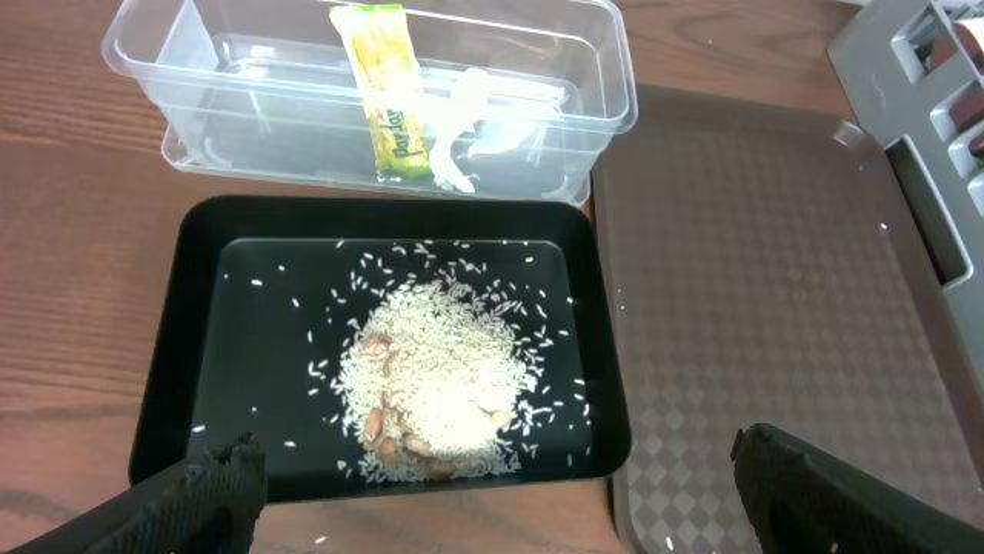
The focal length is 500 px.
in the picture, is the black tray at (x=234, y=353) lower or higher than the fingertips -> higher
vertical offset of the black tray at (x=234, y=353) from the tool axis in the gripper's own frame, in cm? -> down by 11.1 cm
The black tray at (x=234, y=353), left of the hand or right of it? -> left
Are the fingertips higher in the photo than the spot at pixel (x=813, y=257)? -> no
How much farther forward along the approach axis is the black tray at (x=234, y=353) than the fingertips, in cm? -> 19.3 cm
